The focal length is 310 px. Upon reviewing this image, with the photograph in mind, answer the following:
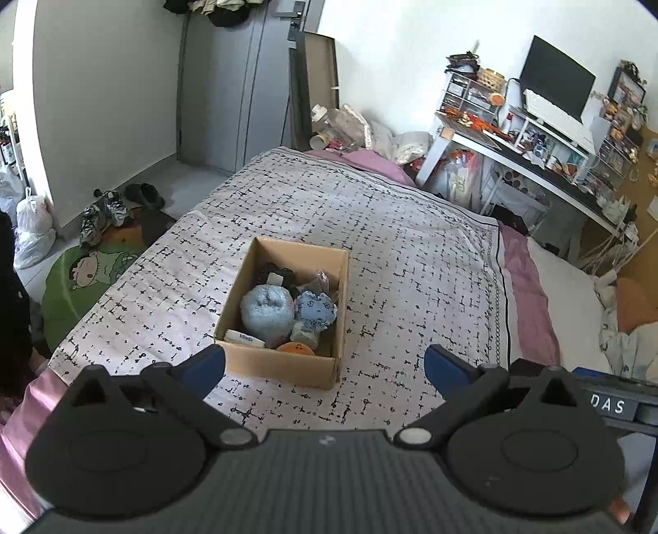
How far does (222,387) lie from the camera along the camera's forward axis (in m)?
0.384

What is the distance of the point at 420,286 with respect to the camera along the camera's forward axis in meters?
0.590

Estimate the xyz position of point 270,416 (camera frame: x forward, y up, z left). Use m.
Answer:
(0.366, -0.186, 0.072)

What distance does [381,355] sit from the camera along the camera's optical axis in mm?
459

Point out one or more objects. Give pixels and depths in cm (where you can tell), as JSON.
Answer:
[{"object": "pale blue plush ball", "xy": [266, 310], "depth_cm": 41.0}, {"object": "white tube", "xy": [246, 338], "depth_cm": 36.6}, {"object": "orange toy", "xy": [295, 348]}, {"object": "blue doll", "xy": [316, 309], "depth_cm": 44.0}, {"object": "bed", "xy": [411, 255], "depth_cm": 65.5}]

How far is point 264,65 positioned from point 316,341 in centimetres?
140.1

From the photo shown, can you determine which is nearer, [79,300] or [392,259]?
[392,259]

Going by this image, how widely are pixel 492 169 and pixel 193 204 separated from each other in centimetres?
143.4

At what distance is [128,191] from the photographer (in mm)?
1305

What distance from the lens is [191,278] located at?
0.508 metres

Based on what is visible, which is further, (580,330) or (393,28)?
(393,28)

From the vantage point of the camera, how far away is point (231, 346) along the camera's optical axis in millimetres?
337

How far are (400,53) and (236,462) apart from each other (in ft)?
4.648

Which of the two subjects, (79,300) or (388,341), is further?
(79,300)

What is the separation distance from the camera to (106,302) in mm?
414

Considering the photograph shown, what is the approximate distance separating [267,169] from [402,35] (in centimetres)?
86.9

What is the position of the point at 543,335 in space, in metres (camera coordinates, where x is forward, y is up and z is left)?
(0.533, -0.132, -0.471)

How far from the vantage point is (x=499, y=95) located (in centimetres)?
88.1
